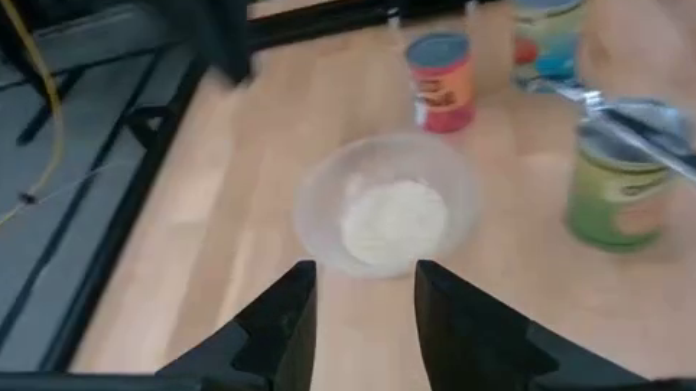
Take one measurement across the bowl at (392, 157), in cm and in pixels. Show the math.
Physical span ~ 15.6 cm
Edges: (296, 232), (472, 180)
Apparent span = sqrt((472 - 296)**2 + (232 - 180)**2) = 184 px
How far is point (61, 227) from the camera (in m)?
2.105
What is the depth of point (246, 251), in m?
0.476
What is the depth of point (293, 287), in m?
0.088
